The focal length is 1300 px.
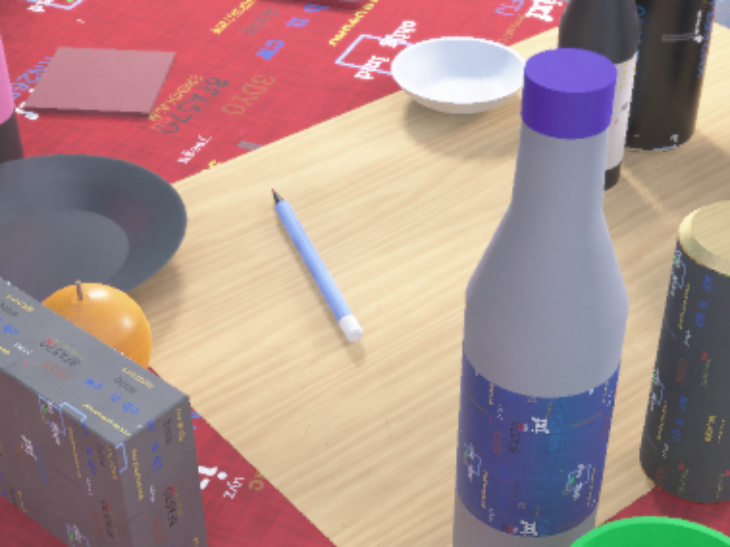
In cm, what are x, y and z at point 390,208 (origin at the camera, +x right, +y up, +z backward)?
(1.5, 3.8, -77.3)

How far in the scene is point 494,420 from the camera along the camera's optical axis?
0.486m

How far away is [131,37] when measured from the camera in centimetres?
95.2

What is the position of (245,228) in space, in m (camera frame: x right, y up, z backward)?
(-0.069, 0.026, -0.758)

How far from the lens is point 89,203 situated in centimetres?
76.8

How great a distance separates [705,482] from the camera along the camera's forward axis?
568mm

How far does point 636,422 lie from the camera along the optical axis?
2.049 feet

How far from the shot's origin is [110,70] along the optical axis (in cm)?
90.4

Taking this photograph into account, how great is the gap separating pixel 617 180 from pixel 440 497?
286mm

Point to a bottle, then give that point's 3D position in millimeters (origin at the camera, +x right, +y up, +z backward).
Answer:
(542, 341), at (62, -24, -455)

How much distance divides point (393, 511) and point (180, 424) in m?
0.120

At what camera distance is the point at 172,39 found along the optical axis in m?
0.949

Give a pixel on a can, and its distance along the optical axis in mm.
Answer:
(671, 35), 767 mm

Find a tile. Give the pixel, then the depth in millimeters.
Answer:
[101,81], 891 millimeters

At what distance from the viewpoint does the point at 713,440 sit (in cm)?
55.2
